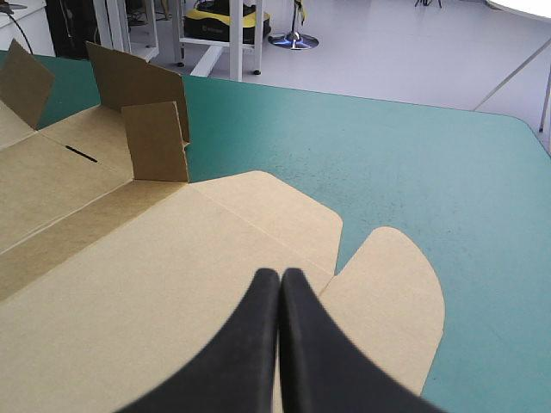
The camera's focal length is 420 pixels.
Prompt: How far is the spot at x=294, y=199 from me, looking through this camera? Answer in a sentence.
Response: In this image, the depth of the spot at x=294, y=199 is roughly 50 cm.

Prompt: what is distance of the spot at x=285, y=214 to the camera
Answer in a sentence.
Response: In this image, the depth of the spot at x=285, y=214 is roughly 47 cm.

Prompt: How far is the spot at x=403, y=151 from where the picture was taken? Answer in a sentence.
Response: Along the camera's viewing axis, the spot at x=403, y=151 is 62 cm out.

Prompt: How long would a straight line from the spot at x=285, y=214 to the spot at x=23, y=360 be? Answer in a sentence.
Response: The segment joining the spot at x=285, y=214 and the spot at x=23, y=360 has a length of 27 cm.

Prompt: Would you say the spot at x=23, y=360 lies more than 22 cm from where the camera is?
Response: yep

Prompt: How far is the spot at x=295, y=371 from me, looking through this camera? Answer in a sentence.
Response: From where the picture was taken, the spot at x=295, y=371 is about 7 cm away.

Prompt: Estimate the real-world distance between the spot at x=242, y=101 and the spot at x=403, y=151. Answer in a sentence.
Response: A string stretched from the spot at x=242, y=101 to the spot at x=403, y=151 would measure 28 cm.

